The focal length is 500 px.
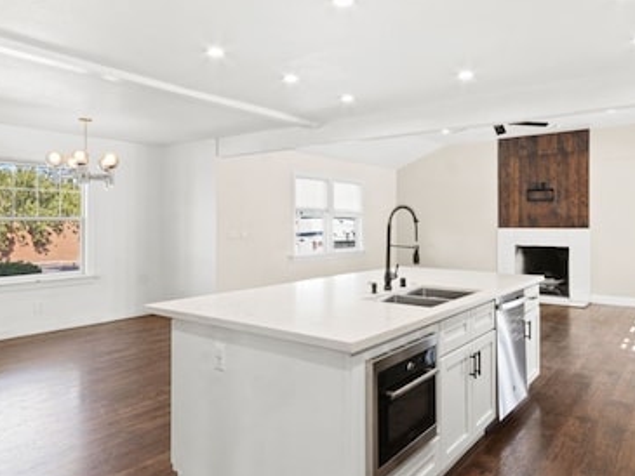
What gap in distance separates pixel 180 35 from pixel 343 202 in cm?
608

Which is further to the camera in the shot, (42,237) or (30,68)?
(42,237)

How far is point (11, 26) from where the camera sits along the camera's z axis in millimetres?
2915

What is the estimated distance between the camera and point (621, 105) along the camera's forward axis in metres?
3.96

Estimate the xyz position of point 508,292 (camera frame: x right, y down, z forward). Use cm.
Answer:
(124, 35, 321)

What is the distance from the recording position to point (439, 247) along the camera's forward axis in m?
9.77

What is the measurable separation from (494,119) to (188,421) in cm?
374

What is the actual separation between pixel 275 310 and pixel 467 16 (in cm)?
200

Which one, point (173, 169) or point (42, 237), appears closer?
point (42, 237)

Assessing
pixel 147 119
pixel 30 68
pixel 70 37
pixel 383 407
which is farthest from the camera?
pixel 147 119

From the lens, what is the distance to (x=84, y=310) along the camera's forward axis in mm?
6551

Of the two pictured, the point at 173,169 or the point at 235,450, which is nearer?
the point at 235,450

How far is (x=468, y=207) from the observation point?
9.41 m

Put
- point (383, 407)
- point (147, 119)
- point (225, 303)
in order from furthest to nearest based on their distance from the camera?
1. point (147, 119)
2. point (225, 303)
3. point (383, 407)

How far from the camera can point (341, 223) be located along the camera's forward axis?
902cm

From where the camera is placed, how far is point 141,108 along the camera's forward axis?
16.4 ft

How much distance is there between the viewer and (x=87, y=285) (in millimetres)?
6584

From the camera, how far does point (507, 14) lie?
2.81 m

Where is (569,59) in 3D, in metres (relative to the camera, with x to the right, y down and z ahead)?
(1.84, -1.31, 3.59)

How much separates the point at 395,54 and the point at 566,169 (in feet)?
19.4

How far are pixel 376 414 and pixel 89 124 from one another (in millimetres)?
5173

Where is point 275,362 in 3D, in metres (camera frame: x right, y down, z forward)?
(-0.17, 0.51, 2.06)

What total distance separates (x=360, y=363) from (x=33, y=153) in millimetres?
5626
